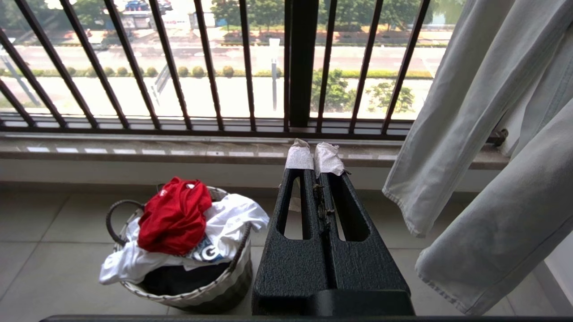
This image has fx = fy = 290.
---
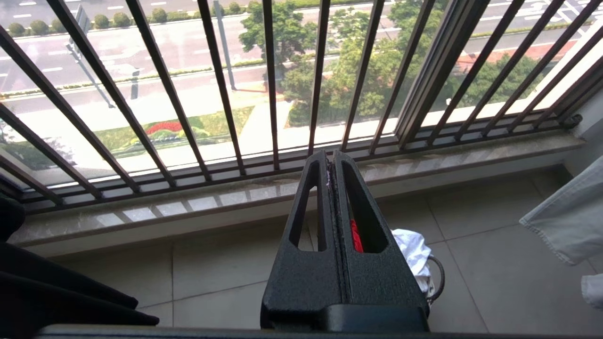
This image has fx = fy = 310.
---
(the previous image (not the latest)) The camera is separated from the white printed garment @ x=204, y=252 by 26.8 inches.
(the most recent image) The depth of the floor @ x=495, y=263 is 54.9 inches.
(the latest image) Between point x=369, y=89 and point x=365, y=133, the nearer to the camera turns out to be point x=369, y=89.
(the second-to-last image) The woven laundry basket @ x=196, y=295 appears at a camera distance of 24.7 inches.
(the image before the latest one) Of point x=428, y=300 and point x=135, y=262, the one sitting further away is point x=428, y=300.
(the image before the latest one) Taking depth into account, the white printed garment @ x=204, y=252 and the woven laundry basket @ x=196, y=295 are 3.7 inches apart.
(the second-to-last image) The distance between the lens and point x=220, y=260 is 26.1 inches.
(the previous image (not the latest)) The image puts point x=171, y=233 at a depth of 26.5 inches.
